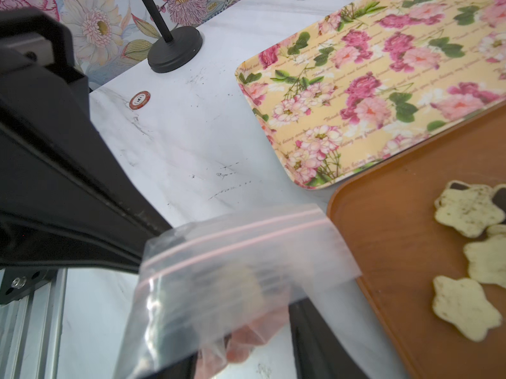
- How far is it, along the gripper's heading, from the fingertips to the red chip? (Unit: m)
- 0.326 m.
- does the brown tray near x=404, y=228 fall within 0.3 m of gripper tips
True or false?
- True.
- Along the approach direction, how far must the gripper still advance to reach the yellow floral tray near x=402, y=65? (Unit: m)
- 0.195 m.
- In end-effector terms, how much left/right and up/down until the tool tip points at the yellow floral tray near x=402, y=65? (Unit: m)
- 0.167 m right / 0.087 m up.
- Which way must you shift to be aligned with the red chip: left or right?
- Left.
